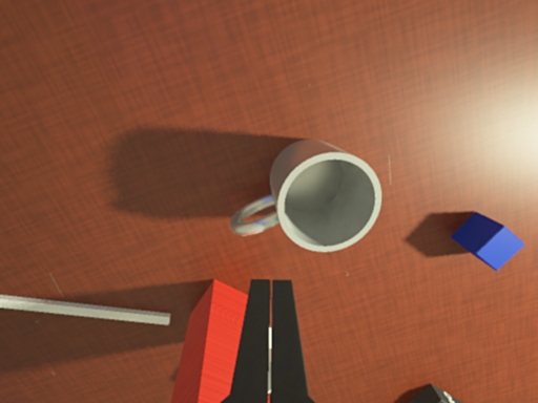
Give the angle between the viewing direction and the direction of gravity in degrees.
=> roughly 21°
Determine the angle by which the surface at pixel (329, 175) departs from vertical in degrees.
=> roughly 90°
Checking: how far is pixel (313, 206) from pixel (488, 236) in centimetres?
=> roughly 16.6 cm
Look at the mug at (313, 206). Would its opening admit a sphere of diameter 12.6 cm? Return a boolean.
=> false
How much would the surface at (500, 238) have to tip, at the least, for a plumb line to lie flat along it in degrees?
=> roughly 89°
